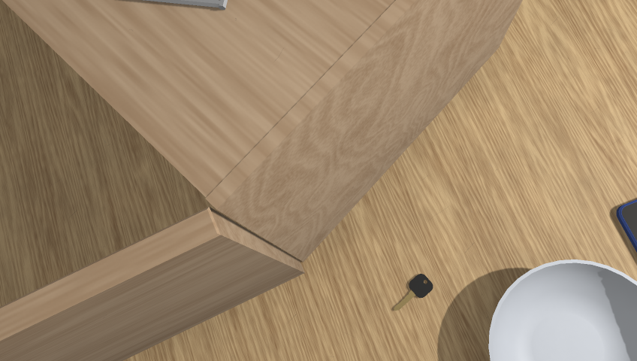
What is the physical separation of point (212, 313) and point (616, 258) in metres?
0.385

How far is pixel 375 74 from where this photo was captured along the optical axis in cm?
25.5

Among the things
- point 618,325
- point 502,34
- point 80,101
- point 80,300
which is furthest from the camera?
point 80,101

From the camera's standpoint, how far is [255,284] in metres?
0.404

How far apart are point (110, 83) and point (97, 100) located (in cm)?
36.2

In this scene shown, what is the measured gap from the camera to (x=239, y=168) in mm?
216

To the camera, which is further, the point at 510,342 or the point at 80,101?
the point at 80,101

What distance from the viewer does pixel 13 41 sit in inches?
23.25

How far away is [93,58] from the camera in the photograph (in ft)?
0.784

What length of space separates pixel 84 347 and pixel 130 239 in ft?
0.678

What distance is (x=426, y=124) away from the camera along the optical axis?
1.630ft

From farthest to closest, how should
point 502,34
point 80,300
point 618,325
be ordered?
point 502,34 > point 618,325 > point 80,300

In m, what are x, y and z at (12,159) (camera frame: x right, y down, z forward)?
(-0.348, -0.024, 0.552)

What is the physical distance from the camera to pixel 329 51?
0.226 meters

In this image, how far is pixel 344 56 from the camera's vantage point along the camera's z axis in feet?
0.736

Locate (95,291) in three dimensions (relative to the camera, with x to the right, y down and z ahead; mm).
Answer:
(-97, 48, 210)

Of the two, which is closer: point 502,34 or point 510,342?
point 510,342

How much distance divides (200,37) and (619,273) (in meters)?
0.397

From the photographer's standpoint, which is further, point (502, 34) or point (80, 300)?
point (502, 34)

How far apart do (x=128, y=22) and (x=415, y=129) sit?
0.976 feet

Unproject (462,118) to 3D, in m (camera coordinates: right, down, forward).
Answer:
(0.151, -0.065, 0.508)

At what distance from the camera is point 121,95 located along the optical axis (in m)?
0.232

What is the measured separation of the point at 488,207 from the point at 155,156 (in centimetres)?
35.7
